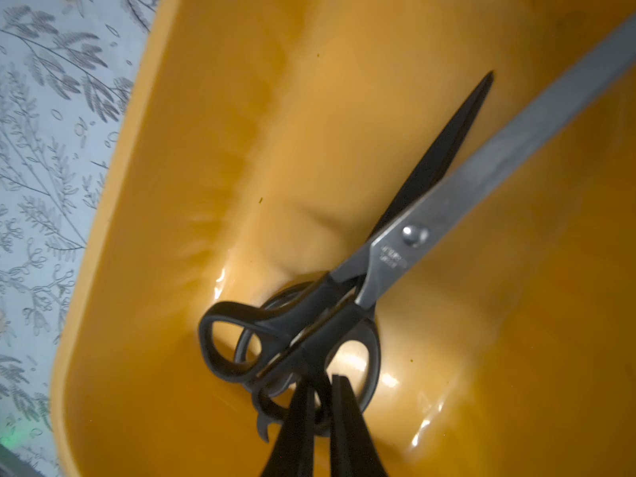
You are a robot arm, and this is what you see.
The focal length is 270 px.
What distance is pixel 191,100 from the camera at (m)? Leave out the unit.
0.09
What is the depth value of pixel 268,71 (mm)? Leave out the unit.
113
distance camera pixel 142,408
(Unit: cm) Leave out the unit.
12
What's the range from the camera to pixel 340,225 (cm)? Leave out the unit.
13
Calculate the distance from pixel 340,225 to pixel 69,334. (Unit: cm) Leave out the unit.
11
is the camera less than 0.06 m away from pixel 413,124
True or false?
False
